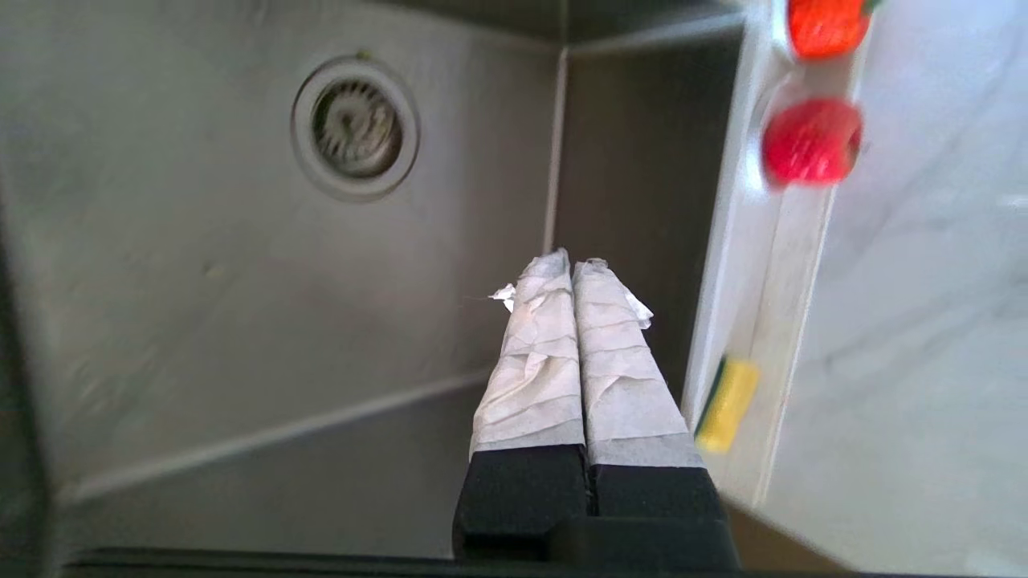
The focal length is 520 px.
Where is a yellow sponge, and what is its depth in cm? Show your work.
Position in the image: (727, 405)
Edge pixels: (710, 452), (744, 359)
Apparent size = sqrt((744 - 710)**2 + (452 - 359)**2) = 99 px
True size ~ 10.8 cm
Distance from the camera = focal length * true size / apparent size = 520 * 10.8 / 99 = 56.7 cm
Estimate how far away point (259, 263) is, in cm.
43.4
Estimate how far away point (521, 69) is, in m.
0.540
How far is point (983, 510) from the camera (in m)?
0.449
